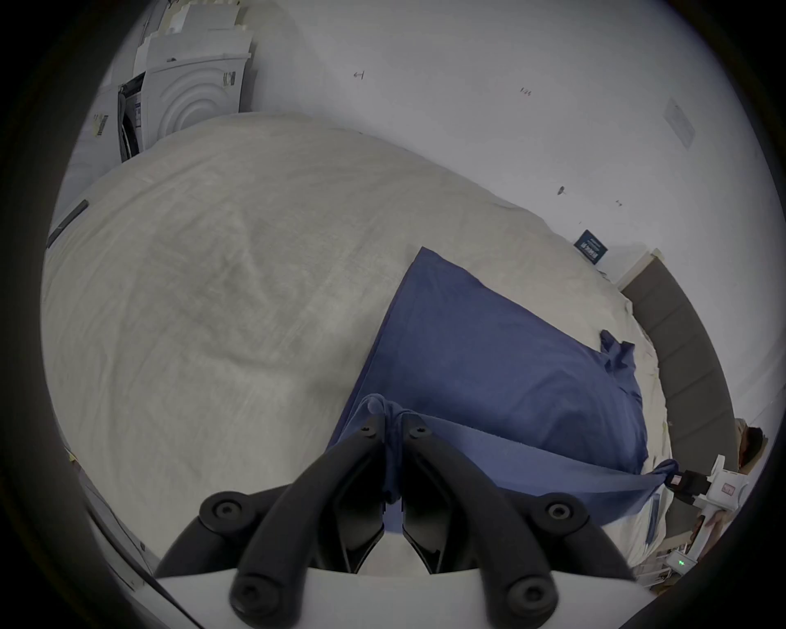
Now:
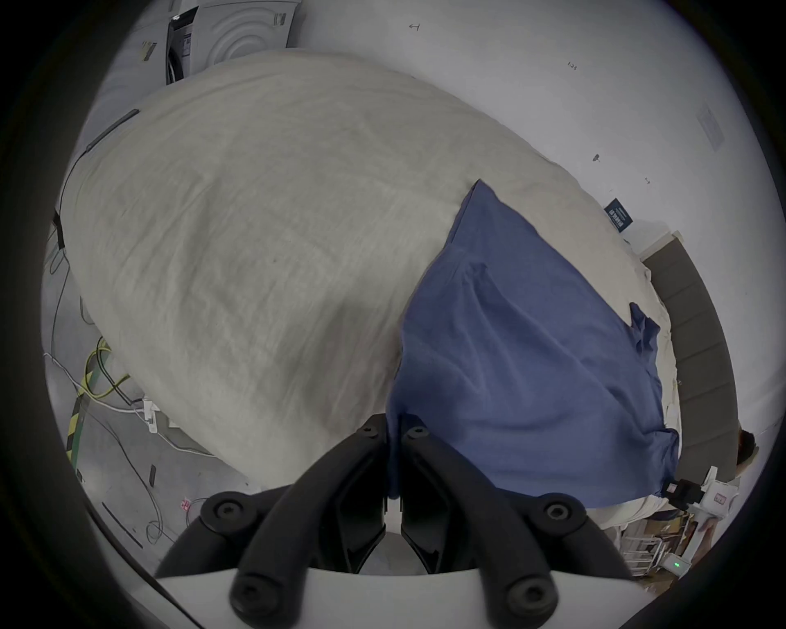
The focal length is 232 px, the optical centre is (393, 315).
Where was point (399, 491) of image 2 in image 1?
on the gripper
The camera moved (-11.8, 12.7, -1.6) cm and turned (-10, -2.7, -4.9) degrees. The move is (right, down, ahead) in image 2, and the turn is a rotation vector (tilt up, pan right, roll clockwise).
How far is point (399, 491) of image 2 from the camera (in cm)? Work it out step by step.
Match in image 1: it moves with the camera, so can't triangulate
Estimated depth: about 8.3 cm
